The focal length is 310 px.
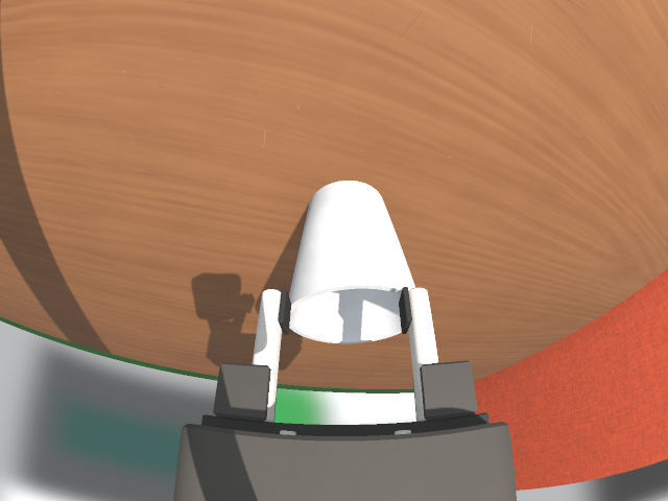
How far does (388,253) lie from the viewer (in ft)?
0.508

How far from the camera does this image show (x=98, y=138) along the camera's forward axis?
150 mm

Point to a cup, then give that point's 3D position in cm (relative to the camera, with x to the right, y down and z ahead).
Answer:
(344, 260), at (0.5, 0.5, 14.6)

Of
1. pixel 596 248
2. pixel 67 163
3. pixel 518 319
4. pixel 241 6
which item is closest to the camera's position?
pixel 241 6

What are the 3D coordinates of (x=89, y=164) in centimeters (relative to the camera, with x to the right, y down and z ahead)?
(-16.8, -5.9, 16.5)

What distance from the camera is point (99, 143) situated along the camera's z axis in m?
0.154

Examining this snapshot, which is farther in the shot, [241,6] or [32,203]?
[32,203]

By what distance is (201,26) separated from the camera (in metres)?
0.111

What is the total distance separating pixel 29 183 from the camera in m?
0.167

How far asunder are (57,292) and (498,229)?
1.713ft

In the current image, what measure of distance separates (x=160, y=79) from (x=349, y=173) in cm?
12.3

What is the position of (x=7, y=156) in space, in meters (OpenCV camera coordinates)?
(-0.254, -0.074, 0.142)

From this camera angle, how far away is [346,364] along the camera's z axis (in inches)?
19.92

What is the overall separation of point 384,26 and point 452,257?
0.198m

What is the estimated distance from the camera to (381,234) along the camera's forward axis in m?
0.163

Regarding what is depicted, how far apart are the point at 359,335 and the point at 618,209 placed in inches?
10.62

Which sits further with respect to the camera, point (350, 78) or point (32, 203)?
point (32, 203)

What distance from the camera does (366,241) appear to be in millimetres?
155
